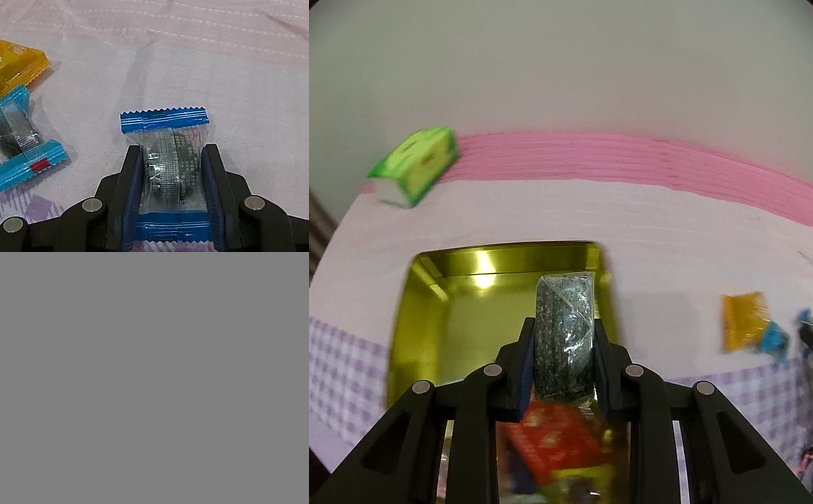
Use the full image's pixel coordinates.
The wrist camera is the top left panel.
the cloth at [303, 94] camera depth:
12.7 centimetres
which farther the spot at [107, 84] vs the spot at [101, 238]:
the spot at [107, 84]
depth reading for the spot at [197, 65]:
14.5 centimetres
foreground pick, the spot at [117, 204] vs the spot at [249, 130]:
the spot at [117, 204]
